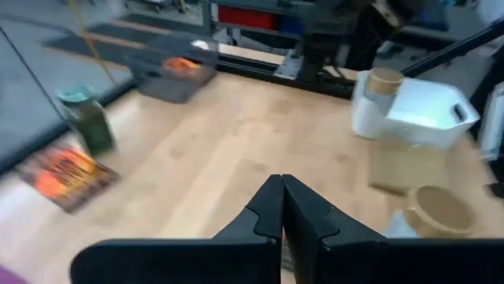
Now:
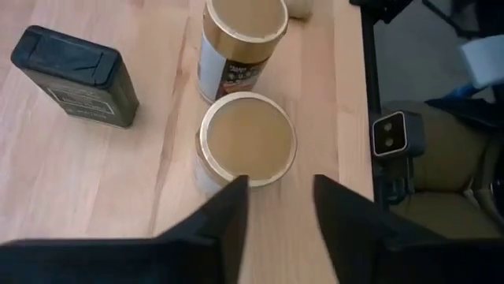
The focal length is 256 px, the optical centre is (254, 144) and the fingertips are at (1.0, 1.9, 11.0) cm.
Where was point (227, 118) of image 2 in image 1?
out of view
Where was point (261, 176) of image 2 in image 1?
out of view
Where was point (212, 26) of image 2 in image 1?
[416, 218]
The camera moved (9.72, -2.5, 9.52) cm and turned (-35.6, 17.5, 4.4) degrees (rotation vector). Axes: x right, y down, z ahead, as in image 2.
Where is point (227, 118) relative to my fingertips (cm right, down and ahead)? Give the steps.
Match in image 1: out of view, so can't triangulate
Estimated depth ≈ 15.0 cm
Right of the camera = (x − centre x) × depth / focal length = (227 − 254) × 15.0 / 256 = -1.6 cm
Down from the camera = (y − centre y) × depth / focal length = (118 − 144) × 15.0 / 256 = -1.5 cm
Offset = (right, down, depth) − fingertips = (-1.6, -1.5, 15.0) − (1.0, 1.9, 11.0) = (-2.6, -3.4, 4.0) cm
Between the fingers? no
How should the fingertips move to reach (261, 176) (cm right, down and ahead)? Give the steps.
Match in image 1: out of view, so can't triangulate
Estimated depth ≈ 14.5 cm
Right of the camera = (x − centre x) × depth / focal length = (261 − 254) × 14.5 / 256 = 0.4 cm
Down from the camera = (y − centre y) × depth / focal length = (176 − 144) × 14.5 / 256 = 1.8 cm
Offset = (right, down, depth) − fingertips = (0.4, 1.8, 14.5) − (1.0, 1.9, 11.0) = (-0.6, -0.1, 3.5) cm
Between the fingers? no
